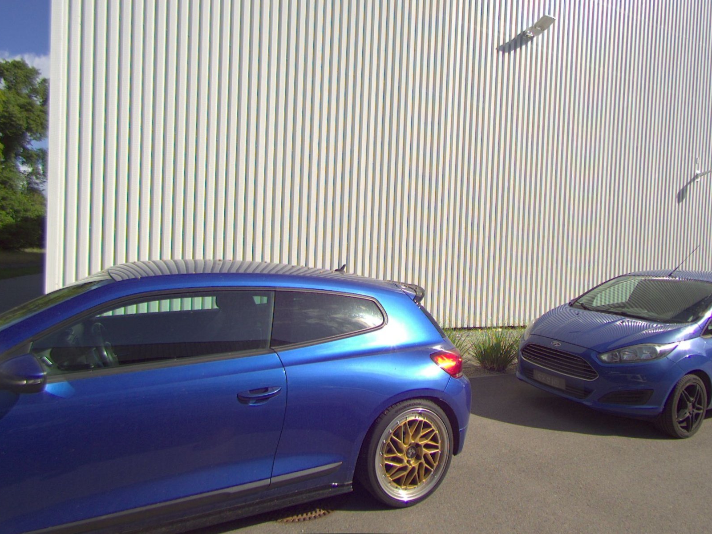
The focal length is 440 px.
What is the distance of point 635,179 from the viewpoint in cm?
1088

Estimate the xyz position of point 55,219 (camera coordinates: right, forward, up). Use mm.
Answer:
(-3968, 5775, 603)

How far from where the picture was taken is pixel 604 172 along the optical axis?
33.9 feet

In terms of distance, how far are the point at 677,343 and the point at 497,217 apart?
5.20m

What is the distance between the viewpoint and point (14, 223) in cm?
4961

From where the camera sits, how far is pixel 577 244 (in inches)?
396

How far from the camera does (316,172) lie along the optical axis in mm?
7356

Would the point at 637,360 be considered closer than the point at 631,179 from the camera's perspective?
Yes

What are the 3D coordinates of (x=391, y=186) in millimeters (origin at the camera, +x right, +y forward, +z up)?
(650, 7961, 1405)

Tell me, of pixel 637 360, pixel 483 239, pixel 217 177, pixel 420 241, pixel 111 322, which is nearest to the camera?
pixel 111 322

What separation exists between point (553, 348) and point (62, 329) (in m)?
4.05

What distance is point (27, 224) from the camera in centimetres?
4895

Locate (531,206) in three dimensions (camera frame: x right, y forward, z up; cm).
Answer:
(374, 941, 125)

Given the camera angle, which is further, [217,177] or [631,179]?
[631,179]

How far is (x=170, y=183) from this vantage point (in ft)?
21.0

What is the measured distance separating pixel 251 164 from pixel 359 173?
190 cm

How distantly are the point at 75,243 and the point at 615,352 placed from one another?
6514mm

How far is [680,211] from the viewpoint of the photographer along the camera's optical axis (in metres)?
11.7

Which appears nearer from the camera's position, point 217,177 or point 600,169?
point 217,177

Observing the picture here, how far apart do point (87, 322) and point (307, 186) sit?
554 centimetres

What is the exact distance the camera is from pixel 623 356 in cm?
405

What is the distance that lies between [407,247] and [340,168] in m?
1.84

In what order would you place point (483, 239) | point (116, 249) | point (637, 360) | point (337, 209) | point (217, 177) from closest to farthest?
point (637, 360) → point (116, 249) → point (217, 177) → point (337, 209) → point (483, 239)
